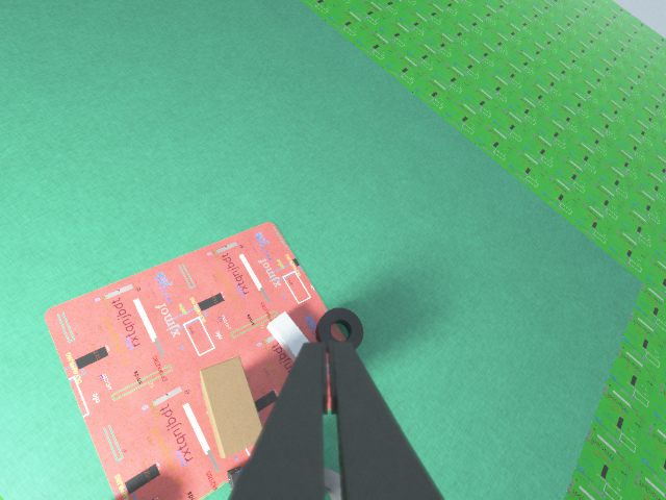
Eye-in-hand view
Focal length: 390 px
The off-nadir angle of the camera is 32°.
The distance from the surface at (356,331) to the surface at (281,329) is 11.1 cm.
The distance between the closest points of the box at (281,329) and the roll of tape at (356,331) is 1.6 cm.
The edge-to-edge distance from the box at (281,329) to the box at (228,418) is 8.2 cm.
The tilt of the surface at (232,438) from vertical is 90°.
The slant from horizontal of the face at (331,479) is 1°.
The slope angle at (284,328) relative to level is 0°.
